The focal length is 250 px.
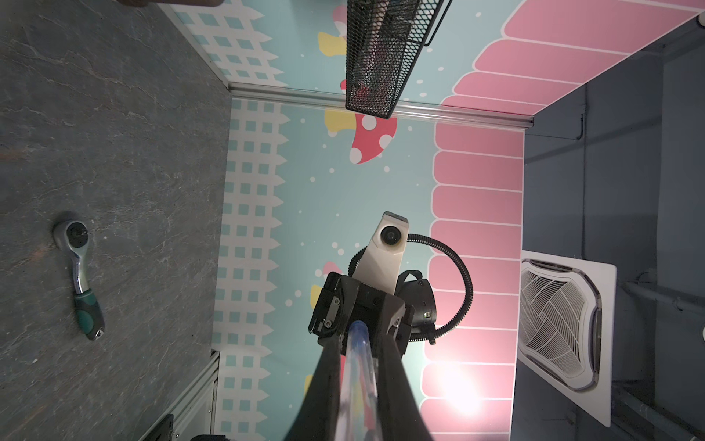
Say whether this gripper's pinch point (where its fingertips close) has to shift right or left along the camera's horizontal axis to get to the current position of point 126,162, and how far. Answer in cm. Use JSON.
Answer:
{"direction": "left", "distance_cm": 34.6}

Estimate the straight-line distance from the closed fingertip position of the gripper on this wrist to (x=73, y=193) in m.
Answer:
0.407

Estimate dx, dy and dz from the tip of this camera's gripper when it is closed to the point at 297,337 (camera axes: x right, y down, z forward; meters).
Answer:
(-0.175, 0.301, 0.650)

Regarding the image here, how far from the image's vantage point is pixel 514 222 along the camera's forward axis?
80.7 centimetres

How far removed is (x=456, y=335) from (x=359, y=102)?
0.717 metres

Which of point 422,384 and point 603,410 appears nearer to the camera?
point 422,384

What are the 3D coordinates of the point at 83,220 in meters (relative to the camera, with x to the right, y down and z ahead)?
(-0.347, 0.008, 0.313)

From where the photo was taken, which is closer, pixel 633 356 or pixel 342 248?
pixel 342 248

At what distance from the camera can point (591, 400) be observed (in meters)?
1.597

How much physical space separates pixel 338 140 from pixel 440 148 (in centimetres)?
33.0

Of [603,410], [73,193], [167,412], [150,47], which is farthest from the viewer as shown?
[603,410]

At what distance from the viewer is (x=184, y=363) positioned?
55.8 cm

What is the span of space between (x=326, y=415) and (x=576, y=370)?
8.049ft

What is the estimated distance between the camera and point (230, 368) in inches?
28.78

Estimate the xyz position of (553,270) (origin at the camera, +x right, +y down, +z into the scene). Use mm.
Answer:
(1613, 429, 2001)

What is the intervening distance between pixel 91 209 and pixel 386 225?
1.262ft

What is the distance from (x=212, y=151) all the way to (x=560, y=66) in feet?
2.798

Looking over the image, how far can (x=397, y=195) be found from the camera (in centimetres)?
78.1

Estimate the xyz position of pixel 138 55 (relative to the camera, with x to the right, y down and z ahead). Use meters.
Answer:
(-0.335, -0.228, 0.378)

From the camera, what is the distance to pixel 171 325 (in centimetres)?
50.4

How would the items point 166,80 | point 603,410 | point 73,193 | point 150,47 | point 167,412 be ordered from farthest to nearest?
1. point 603,410
2. point 167,412
3. point 166,80
4. point 150,47
5. point 73,193

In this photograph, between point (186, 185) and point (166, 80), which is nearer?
point (166, 80)

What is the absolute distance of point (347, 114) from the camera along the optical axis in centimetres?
77.8

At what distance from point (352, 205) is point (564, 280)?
2038 mm

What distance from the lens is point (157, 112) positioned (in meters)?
0.426

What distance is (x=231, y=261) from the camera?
73.6 centimetres

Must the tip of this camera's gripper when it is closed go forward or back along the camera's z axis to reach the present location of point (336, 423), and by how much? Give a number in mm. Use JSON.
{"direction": "back", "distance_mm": 28}
